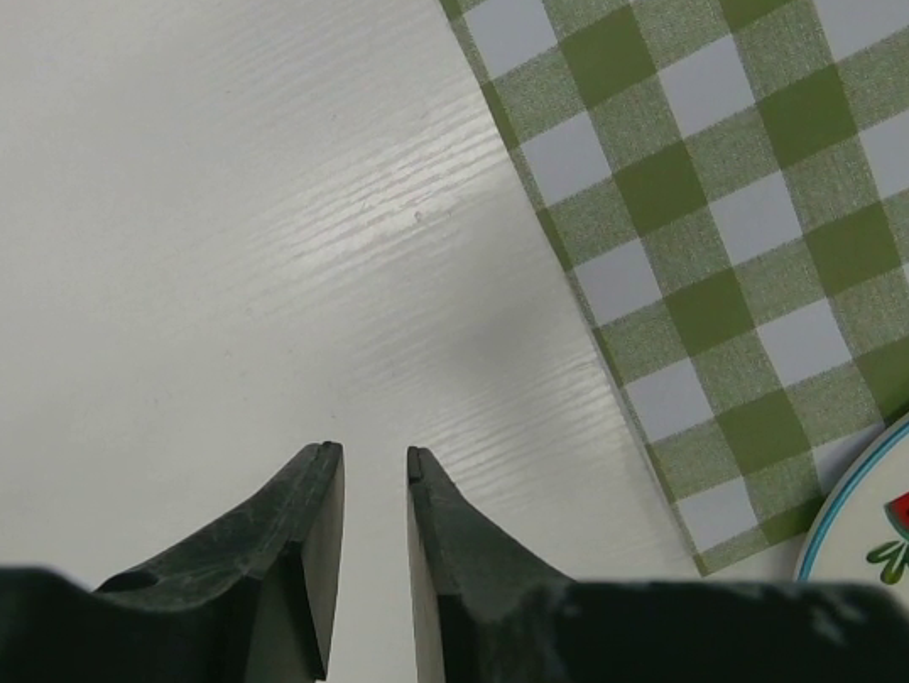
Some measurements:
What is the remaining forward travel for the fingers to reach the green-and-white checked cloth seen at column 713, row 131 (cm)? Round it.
That'd be 12 centimeters.

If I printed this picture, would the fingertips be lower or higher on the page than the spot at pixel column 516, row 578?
In the picture, the fingertips appear higher than the spot at pixel column 516, row 578.

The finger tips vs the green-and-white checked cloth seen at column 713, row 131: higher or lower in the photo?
The finger tips are lower in the photo.

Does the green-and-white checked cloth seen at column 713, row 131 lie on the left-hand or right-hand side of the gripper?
Right!

